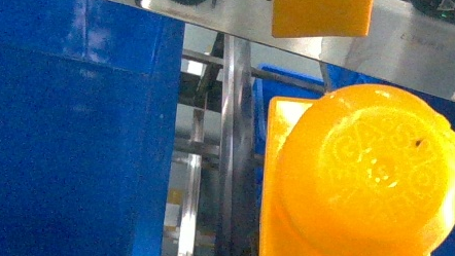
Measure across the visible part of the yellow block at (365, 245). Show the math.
Actual span ≈ 2.8 cm
Endpoints: (259, 245), (436, 246)
Span in pixels = √((436 − 259)² + (246 − 245)²) = 177 px
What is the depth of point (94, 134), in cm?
47.4
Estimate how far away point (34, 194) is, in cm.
41.2
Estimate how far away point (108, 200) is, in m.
0.43
